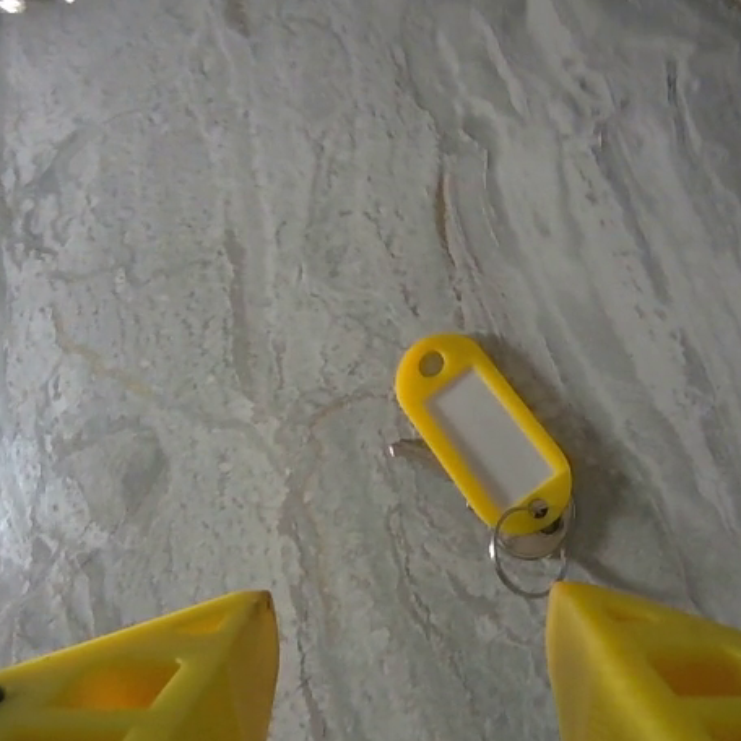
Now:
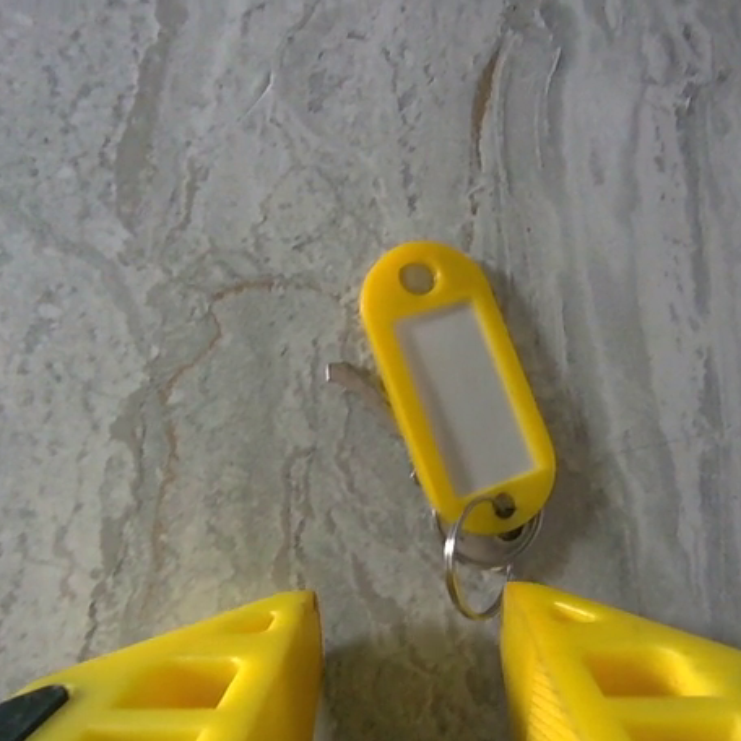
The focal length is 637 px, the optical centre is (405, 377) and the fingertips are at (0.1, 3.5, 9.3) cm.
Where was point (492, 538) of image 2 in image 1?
[538, 534]
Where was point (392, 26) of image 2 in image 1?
[366, 194]
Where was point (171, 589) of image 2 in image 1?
[339, 622]
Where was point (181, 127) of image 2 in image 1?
[261, 323]
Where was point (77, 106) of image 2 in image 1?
[204, 336]
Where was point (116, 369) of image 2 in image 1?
[270, 490]
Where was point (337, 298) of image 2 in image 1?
[385, 396]
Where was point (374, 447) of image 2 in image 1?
[439, 492]
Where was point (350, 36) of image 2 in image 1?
[341, 215]
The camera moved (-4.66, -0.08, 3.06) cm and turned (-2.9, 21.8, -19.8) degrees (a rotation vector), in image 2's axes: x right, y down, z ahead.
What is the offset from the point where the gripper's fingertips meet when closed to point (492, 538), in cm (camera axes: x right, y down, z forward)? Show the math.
In image 1: (538, 534)
Lens distortion: small
Without the rotation = (538, 534) rotated by (2.9, -21.8, 19.8) degrees = (241, 495)
Parallax in x = 241 − 492 = -251 px
Pixels from centre = 241 − 405 = -164 px
Depth = (focal length × move right − pixels from centre × move ahead) ÷ parallax = (637 × (-4.66) − (-164) × 3.06) ÷ (-251) = (-2968.42 − (-501.84)) ÷ (-251) = -2466.58 ÷ (-251) = 9.8 cm
Right of the camera = (x − centre x) × depth ÷ focal length = (492 − 405) × 9.8 ÷ 637 = 1.3 cm
Down from the camera = (y − centre y) × depth ÷ focal length = (538 − 377) × 9.8 ÷ 637 = 2.5 cm
From the fingertips = (right, down, depth) − fingertips = (1.3, 2.5, 9.8) − (0.1, 3.5, 9.3) = (1.2, -1.0, 0.5) cm
Between the fingers? maybe
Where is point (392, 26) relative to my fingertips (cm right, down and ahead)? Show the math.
In image 1: (366, 194)
Lens distortion: small
Without the rotation = (366, 194) rotated by (2.9, -21.8, 19.8) degrees = (187, 95)
Parallax in x = 187 − 392 = -205 px
Pixels from centre = 187 − 405 = -218 px
Depth = (focal length × move right − pixels from centre × move ahead) ÷ parallax = (637 × (-4.66) − (-218) × 3.06) ÷ (-205) = (-2968.42 − (-667.08)) ÷ (-205) = -2301.34 ÷ (-205) = 11.2 cm
Right of the camera = (x − centre x) × depth ÷ focal length = (392 − 405) × 11.2 ÷ 637 = -0.2 cm
Down from the camera = (y − centre y) × depth ÷ focal length = (26 − 377) × 11.2 ÷ 637 = -6.2 cm
From the fingertips = (right, down, depth) − fingertips = (-0.2, -6.2, 11.2) − (0.1, 3.5, 9.3) = (-0.3, -9.7, 1.9) cm
Between the fingers? no
